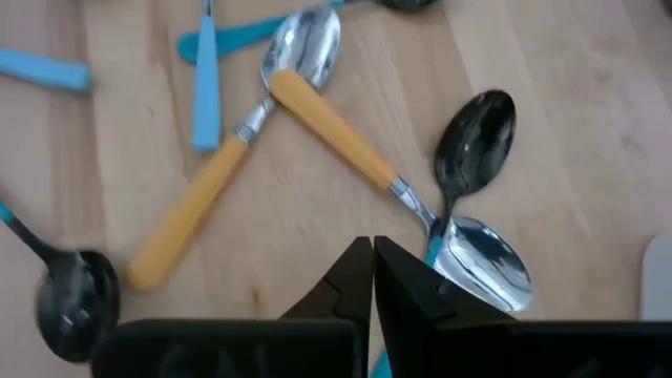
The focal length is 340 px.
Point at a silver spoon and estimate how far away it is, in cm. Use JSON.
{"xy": [301, 51], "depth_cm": 19.9}
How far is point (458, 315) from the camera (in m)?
0.059
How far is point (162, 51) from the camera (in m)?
0.211
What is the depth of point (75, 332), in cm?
15.0
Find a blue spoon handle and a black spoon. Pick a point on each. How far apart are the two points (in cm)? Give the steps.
Blue spoon handle: at (55, 74), depth: about 19.2 cm
Black spoon: at (78, 294), depth: about 15.8 cm
Offset in the image plane: about 12.2 cm
Depth offset = 19.2 - 15.8 = 3.4 cm
Straight-line distance = sqrt(offset in the image plane^2 + depth offset^2) = sqrt(12.2^2 + 3.4^2) = 12.7 cm
